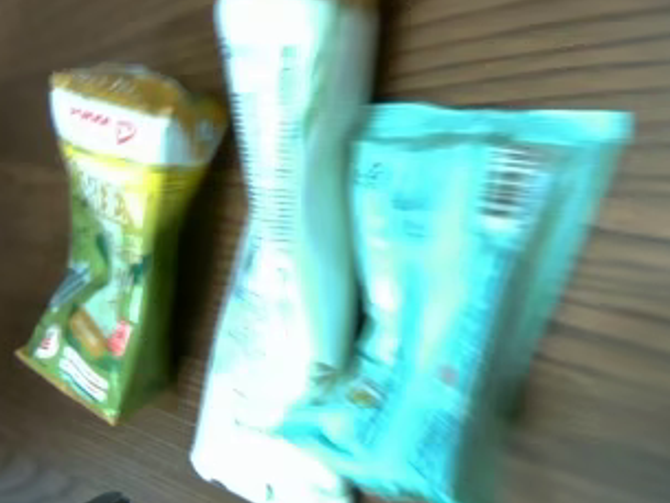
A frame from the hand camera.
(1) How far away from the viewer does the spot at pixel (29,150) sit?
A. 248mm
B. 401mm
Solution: B.
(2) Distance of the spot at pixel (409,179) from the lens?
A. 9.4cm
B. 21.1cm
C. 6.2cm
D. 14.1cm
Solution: B.
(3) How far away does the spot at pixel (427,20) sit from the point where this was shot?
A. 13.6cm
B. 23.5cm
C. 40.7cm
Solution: B.
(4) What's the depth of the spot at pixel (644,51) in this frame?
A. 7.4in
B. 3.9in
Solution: A.
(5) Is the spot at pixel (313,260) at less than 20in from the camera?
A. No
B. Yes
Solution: B.
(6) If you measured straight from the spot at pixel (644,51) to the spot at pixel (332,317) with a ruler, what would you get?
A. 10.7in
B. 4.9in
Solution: B.
